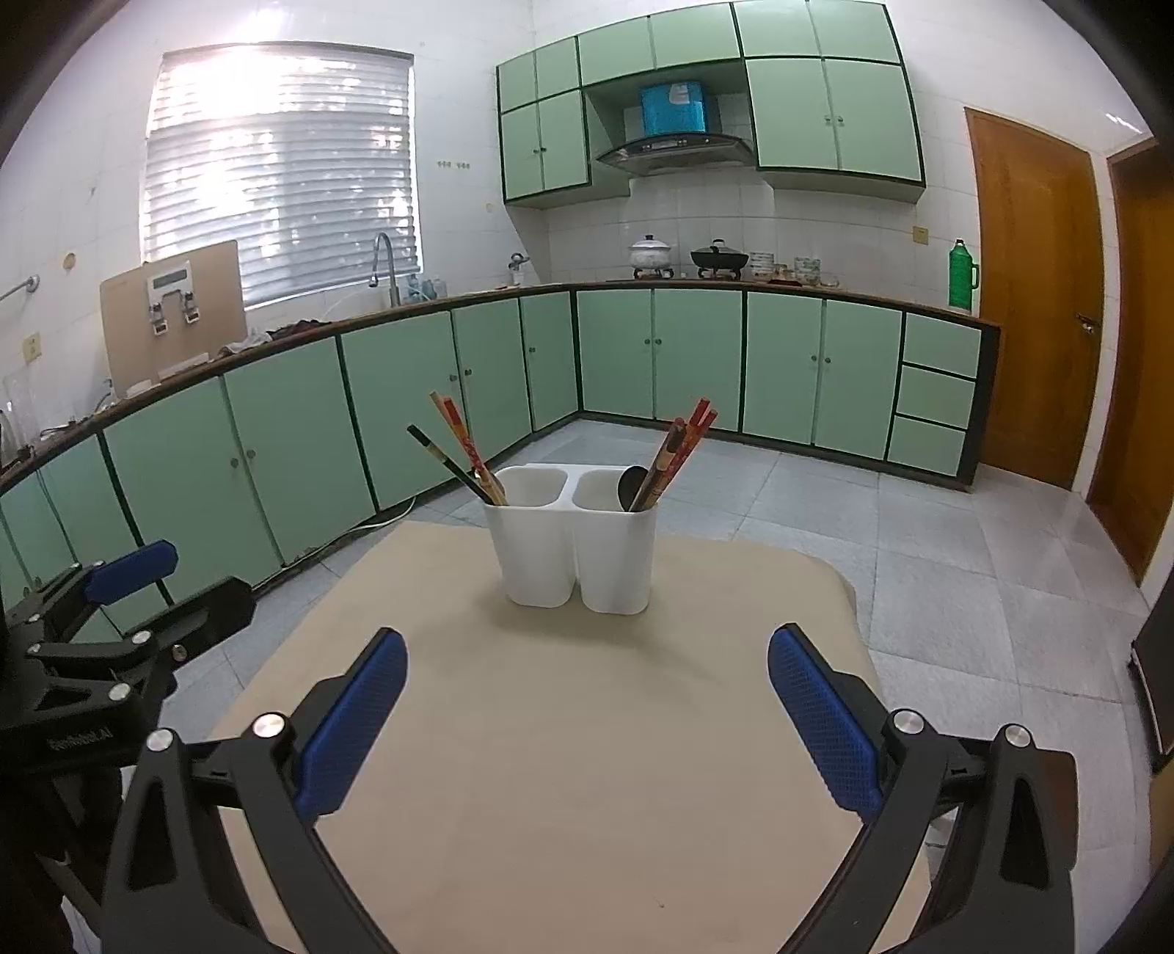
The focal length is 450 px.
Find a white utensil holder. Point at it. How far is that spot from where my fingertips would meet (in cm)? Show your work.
Where the fingertips would meet: at (591, 623), depth ≈ 12.9 cm
White utensil holder: at (564, 525), depth ≈ 37.7 cm
Forward = object depth - fingertip depth = 37.7 - 12.9 = 24.8 cm
Right of the fingertips ≈ -2.0 cm
Down from the fingertips ≈ -1.5 cm
Total distance = √(forward² + right² + down²) = √(24.8² + (-2.0)² + (-1.5)²) = 24.9 cm
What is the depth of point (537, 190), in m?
2.194
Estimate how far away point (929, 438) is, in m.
1.569
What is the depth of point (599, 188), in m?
2.146
